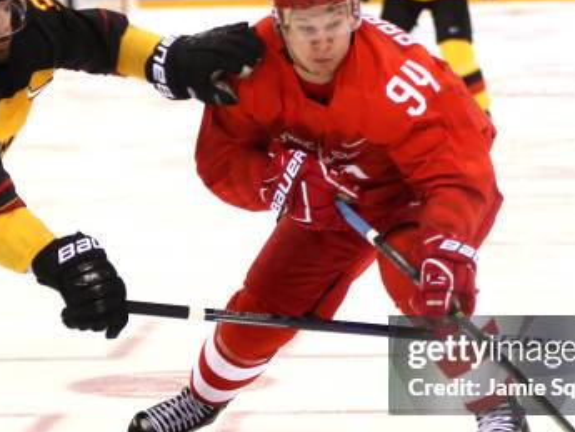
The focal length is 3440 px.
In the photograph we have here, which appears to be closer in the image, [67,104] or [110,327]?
[110,327]

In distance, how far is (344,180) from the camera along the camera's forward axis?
5.96 m

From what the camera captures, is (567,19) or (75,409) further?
(567,19)

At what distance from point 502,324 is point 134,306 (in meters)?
2.28

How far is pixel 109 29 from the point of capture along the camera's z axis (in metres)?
6.25

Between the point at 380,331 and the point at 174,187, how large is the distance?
6.17m

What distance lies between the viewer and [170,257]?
9.70 m

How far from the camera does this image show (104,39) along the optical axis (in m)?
6.23

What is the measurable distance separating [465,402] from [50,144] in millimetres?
8438

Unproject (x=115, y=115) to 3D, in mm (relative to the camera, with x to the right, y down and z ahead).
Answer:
(-789, -459, 15797)

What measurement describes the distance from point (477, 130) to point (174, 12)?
2119 centimetres

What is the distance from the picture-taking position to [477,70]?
13.7 metres

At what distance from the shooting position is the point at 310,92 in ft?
18.9

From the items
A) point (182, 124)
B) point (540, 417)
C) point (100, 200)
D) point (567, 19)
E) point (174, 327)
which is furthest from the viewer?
point (567, 19)

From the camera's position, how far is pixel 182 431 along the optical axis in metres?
6.37

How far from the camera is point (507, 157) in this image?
12837 millimetres

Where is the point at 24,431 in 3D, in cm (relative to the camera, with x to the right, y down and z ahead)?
(-51, 41, 660)

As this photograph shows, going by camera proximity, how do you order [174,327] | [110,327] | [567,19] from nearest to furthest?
[110,327] → [174,327] → [567,19]

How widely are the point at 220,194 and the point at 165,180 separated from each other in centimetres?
598

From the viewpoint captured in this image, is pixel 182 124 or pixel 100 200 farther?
pixel 182 124

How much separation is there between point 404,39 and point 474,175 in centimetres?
40

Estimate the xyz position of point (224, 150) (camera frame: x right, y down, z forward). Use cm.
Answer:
(-11, -11, 606)

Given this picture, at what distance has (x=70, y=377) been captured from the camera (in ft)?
24.2
